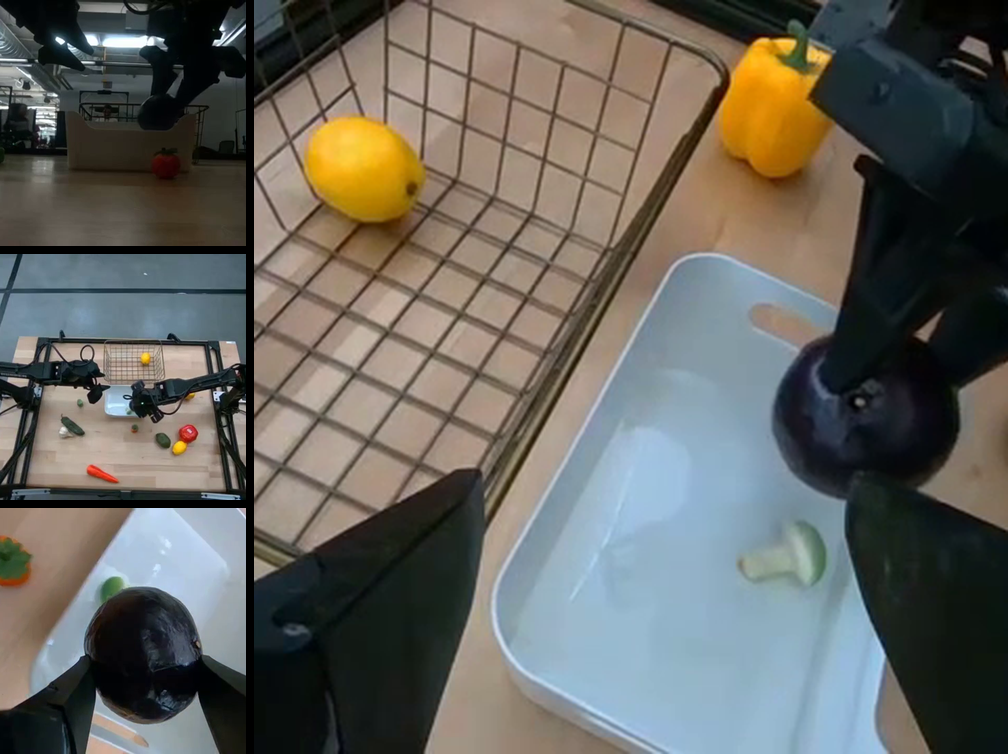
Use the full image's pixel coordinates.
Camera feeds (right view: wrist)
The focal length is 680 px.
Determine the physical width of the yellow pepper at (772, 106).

7.1 centimetres

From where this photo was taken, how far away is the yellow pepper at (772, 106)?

41.7 centimetres

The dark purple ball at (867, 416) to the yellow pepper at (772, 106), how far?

24.9 centimetres

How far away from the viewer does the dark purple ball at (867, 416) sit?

24.9 centimetres

